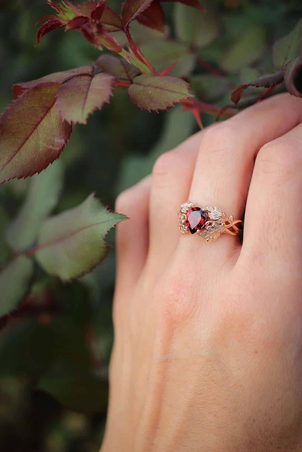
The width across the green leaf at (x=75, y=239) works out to 2 cm.
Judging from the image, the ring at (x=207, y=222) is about 2 cm long.
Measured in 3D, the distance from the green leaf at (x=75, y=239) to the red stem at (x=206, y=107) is 6 cm.
